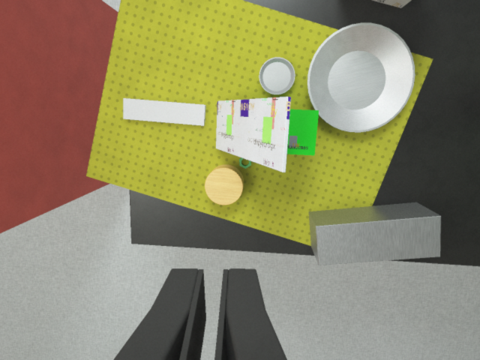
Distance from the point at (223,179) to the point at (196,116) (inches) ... 4
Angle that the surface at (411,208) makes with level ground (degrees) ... 90
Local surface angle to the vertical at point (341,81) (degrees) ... 90
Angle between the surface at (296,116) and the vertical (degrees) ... 90
